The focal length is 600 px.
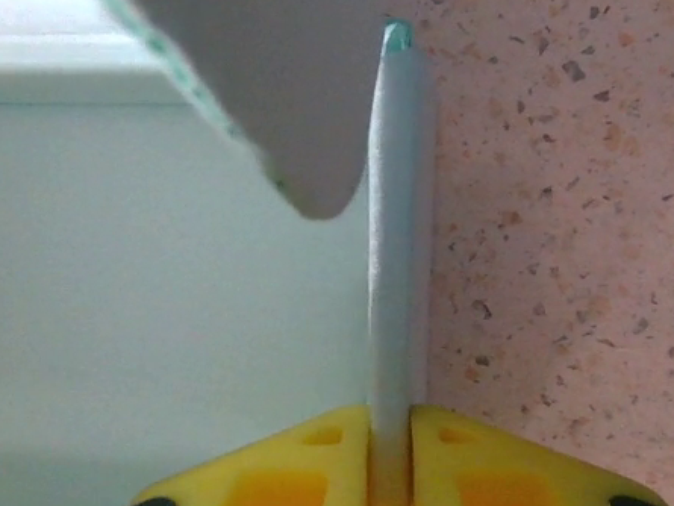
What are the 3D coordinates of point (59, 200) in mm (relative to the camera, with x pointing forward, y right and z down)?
(140, -63, -12)

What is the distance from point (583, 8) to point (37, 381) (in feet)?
0.480

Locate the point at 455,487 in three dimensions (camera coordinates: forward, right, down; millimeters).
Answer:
(68, 14, 27)

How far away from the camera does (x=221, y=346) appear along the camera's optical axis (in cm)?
13.4

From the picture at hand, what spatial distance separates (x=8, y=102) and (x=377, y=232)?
0.104 meters

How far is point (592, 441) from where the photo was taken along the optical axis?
11.8cm

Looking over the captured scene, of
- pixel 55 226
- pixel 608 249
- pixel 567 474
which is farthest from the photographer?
pixel 55 226

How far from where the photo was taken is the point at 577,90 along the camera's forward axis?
4.53 inches

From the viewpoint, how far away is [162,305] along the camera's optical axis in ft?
0.447

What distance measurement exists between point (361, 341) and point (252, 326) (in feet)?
0.080

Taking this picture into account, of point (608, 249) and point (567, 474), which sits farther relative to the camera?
point (608, 249)

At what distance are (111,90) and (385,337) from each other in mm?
86

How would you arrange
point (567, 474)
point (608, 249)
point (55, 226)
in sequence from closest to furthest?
point (567, 474) < point (608, 249) < point (55, 226)

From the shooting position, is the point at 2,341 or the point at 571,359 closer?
the point at 571,359

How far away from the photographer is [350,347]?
0.128 metres

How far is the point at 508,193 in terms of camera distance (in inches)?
4.69

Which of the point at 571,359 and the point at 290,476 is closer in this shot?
the point at 290,476

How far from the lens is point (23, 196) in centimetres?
14.2

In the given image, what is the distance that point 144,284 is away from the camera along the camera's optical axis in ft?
0.449

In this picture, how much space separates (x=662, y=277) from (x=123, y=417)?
0.120 metres

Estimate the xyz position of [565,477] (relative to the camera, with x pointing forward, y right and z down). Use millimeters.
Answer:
(68, 26, 26)

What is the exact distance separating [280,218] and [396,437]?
2.35 inches

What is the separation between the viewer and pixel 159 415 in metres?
0.138
